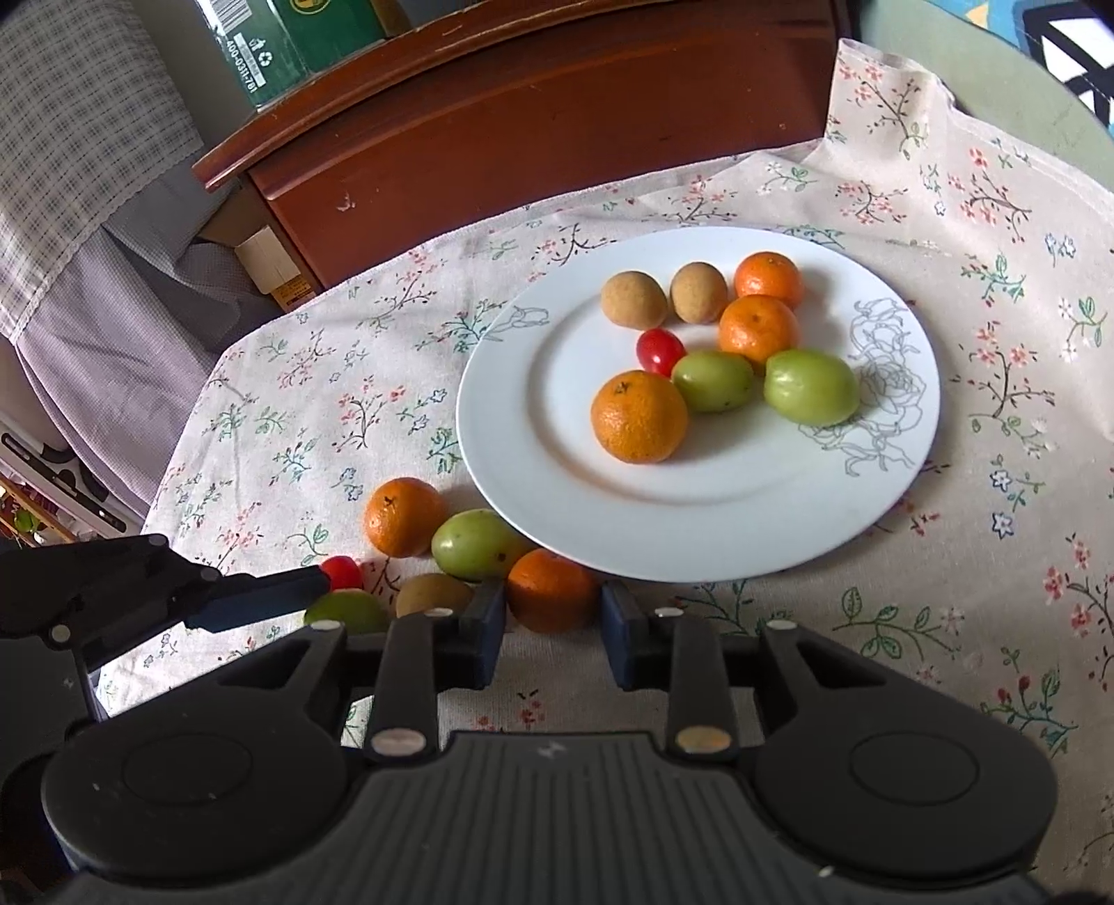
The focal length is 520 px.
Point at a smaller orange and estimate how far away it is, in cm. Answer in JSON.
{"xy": [404, 514], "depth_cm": 19.4}
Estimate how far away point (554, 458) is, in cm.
19.8
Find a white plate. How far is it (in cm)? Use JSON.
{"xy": [756, 494], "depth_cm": 16.4}
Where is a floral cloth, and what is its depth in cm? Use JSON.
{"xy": [980, 589], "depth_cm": 12.0}
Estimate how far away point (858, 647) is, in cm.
13.1
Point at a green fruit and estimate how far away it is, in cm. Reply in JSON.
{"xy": [810, 388], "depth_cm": 16.0}
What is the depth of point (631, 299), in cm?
22.0
